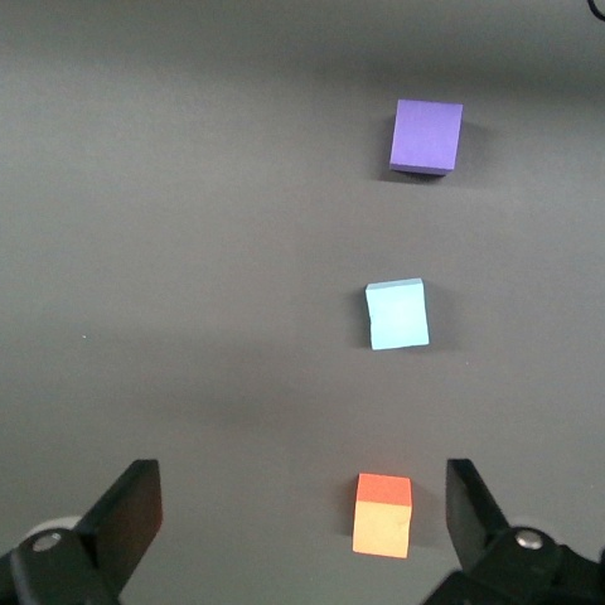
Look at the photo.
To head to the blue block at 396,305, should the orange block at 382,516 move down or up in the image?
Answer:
up
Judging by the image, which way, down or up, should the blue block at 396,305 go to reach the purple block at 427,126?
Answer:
up
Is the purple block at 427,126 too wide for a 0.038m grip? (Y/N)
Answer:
Y
